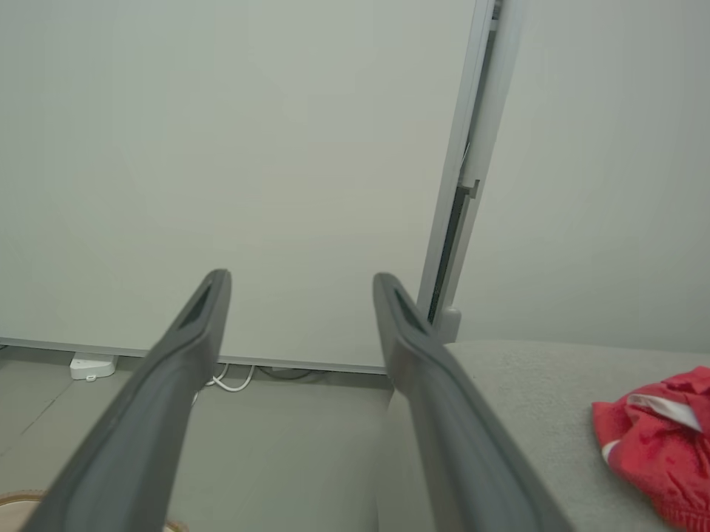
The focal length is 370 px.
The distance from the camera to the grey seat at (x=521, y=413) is 0.352 metres.
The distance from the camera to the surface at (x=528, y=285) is 0.761 metres.
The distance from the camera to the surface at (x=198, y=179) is 0.619 metres.
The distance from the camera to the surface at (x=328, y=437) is 0.721 metres.
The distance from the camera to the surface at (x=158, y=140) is 0.585 metres.
